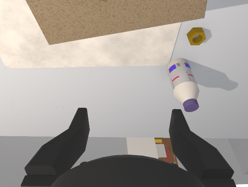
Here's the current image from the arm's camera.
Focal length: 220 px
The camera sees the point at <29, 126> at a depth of 66.7 cm.
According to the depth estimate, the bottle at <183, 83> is 45.4 cm from the camera.
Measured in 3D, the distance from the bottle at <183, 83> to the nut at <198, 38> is 9.9 cm.
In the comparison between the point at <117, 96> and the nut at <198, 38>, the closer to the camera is the nut at <198, 38>.
